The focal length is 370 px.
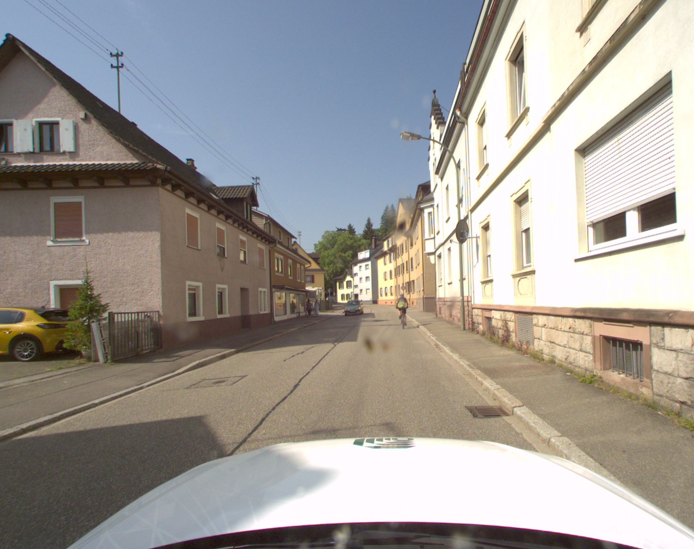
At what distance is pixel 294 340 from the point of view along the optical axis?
50.8ft

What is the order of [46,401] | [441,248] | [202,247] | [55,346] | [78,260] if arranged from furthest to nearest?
[441,248]
[202,247]
[78,260]
[55,346]
[46,401]

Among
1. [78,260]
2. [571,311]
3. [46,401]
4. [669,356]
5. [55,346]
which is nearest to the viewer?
[669,356]

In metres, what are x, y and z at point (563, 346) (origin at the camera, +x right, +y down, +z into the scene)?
(3.90, 1.27, 6.24)

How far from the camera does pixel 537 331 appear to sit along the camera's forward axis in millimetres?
7449

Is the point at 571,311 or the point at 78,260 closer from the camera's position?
the point at 571,311

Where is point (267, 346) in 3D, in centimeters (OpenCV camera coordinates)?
(-291, 269, 1403)

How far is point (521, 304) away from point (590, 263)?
3.20 metres

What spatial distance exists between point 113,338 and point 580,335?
35.8ft

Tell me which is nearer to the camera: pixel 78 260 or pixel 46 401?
pixel 46 401

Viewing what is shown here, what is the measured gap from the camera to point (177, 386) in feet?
25.0

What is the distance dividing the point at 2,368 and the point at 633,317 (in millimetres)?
13126

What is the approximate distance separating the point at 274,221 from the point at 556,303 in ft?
77.6

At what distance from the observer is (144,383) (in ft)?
26.9

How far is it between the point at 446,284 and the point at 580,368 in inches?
592

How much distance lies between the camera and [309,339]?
49.5 feet

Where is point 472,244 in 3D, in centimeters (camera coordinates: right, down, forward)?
(481, -112, 1370)

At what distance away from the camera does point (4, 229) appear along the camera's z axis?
1288cm

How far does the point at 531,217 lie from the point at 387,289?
5819cm

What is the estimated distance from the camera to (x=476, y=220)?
12.9 m

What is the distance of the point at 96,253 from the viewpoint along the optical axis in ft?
41.3

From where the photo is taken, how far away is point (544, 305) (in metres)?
7.14

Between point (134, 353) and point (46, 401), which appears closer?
point (46, 401)
